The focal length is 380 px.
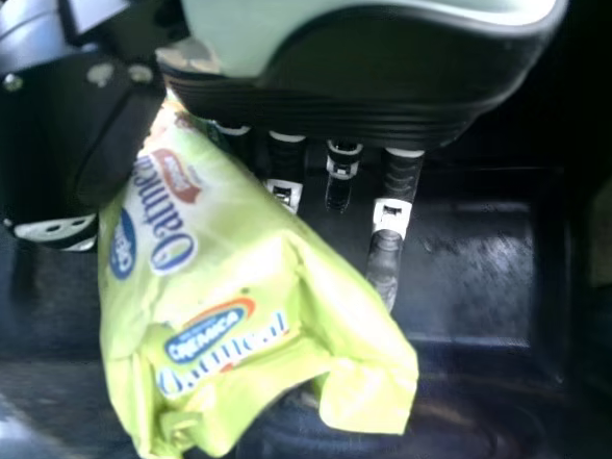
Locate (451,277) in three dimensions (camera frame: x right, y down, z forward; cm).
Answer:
(12.5, 4.2, 31.4)

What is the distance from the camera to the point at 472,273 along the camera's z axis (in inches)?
12.05

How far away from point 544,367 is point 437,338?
0.095 metres

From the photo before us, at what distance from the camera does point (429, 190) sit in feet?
1.099

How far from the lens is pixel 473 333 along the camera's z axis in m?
0.295

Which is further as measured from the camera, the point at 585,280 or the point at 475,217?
the point at 475,217

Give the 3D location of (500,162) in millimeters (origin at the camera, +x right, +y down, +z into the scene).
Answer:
(170, -57, 305)

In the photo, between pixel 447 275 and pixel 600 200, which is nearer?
pixel 600 200

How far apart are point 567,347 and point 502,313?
0.064 meters

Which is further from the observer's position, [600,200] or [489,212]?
[489,212]

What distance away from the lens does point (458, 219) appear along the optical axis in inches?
12.58

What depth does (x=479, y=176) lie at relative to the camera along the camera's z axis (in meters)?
0.315

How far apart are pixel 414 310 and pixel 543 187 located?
15.5 cm

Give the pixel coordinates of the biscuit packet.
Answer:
(303, 294)

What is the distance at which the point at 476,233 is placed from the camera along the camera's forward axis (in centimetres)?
31.0

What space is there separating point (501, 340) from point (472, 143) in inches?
6.84

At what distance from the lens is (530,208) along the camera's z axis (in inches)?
11.46

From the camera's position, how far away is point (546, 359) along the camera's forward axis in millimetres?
251
